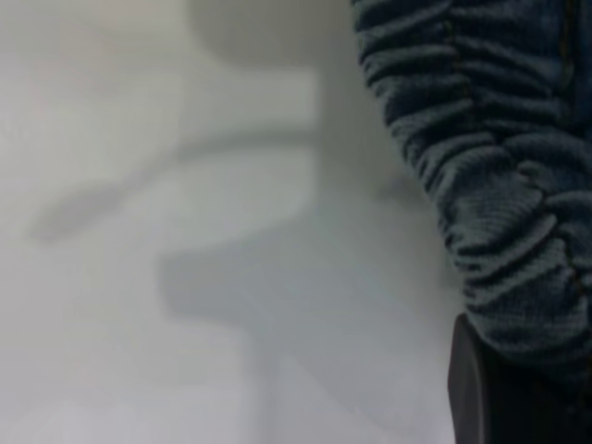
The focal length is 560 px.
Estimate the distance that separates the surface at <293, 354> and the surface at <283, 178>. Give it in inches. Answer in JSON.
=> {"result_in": 1.7}
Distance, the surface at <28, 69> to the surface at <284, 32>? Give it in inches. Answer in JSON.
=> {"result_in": 2.2}
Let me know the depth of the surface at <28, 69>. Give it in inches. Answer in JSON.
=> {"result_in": 4.9}
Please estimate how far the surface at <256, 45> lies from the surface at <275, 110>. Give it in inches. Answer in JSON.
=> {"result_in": 0.6}
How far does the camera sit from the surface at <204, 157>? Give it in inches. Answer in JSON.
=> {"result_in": 5.1}
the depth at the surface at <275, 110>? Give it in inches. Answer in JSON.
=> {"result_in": 5.0}
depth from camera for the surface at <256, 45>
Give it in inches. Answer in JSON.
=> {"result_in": 4.9}
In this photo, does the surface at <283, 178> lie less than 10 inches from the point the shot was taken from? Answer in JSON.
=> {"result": true}
